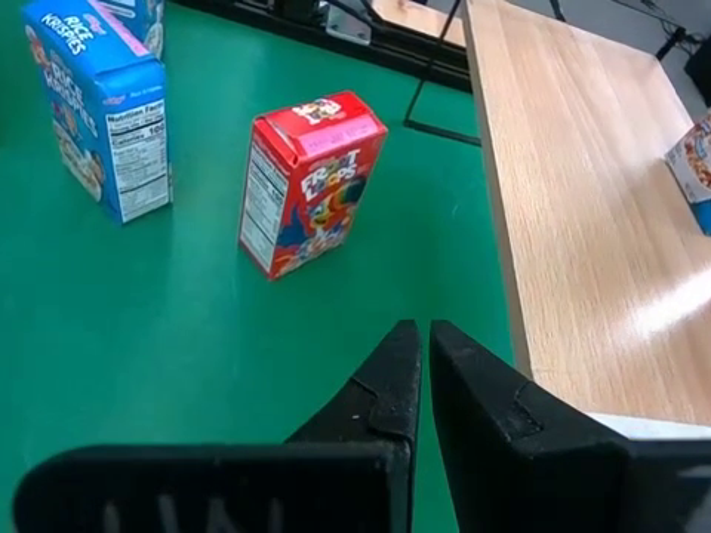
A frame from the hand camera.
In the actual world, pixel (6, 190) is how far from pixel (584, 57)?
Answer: 44.5 cm
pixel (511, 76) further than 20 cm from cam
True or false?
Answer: True
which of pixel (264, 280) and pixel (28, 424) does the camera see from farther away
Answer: Pixel (264, 280)
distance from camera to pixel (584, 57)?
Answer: 38.2 cm
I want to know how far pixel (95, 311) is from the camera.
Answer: 31.1 cm
